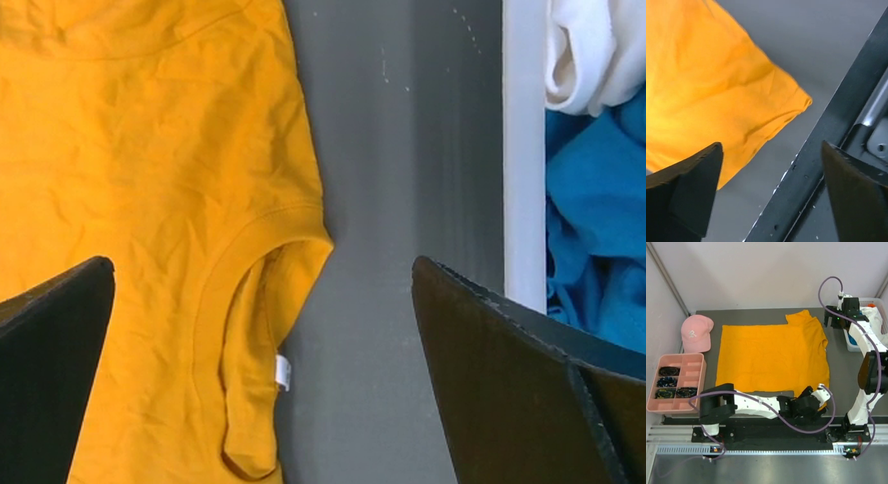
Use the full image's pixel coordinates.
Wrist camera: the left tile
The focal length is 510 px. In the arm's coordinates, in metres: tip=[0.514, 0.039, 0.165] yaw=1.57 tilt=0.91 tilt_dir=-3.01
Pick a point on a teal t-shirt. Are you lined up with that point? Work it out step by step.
Teal t-shirt: at (622, 222)
Where the gripper would land if it went straight down: (301, 244)
Gap right in the image ≈ 0.126 m
Gap up in the image ≈ 0.014 m
Image right, in the arm's axes = (cos(yaw), sin(yaw)) = (cos(1.57), sin(1.57)) = (0.001, 1.000)
Image up, in the arm's axes = (-sin(yaw), cos(yaw)) = (-1.000, 0.001)
Move = gap right × image right + gap up × image up = 0.126 × (0.001, 1.000) + 0.014 × (-1.000, 0.001) = (-0.014, 0.126) m
New position = tip + move = (0.514, 0.039) + (-0.014, 0.126) = (0.500, 0.165) m
Distance to move = √((-0.014)² + 0.126²) = 0.127 m
Lined up (within 0.02 m)? 0.127 ≥ 0.02, so no
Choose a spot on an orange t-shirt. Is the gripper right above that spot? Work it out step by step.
Orange t-shirt: at (94, 119)
Where the gripper would land if it went straight down: (301, 244)
Gap right in the image ≈ -0.129 m
Gap up in the image ≈ 0.073 m
Image right, in the arm's axes = (cos(yaw), sin(yaw)) = (cos(1.57), sin(1.57)) = (0.001, 1.000)
Image up, in the arm's axes = (-sin(yaw), cos(yaw)) = (-1.000, 0.001)
Move = gap right × image right + gap up × image up = -0.129 × (0.001, 1.000) + 0.073 × (-1.000, 0.001) = (-0.073, -0.129) m
New position = tip + move = (0.514, 0.039) + (-0.073, -0.129) = (0.441, -0.090) m
Distance to move = √((-0.073)² + (-0.129)²) = 0.148 m
Lined up (within 0.02 m)? 0.148 ≥ 0.02, so no
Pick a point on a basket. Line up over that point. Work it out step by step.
Basket: at (523, 80)
Where the gripper would land if it went straight down: (301, 244)
Gap right in the image ≈ 0.086 m
Gap up in the image ≈ 0.063 m
Image right, in the arm's axes = (cos(yaw), sin(yaw)) = (cos(1.57), sin(1.57)) = (0.001, 1.000)
Image up, in the arm's axes = (-sin(yaw), cos(yaw)) = (-1.000, 0.001)
Move = gap right × image right + gap up × image up = 0.086 × (0.001, 1.000) + 0.063 × (-1.000, 0.001) = (-0.063, 0.086) m
New position = tip + move = (0.514, 0.039) + (-0.063, 0.086) = (0.451, 0.125) m
Distance to move = √((-0.063)² + 0.086²) = 0.107 m
Lined up already (within 0.02 m)? 0.107 ≥ 0.02, so no
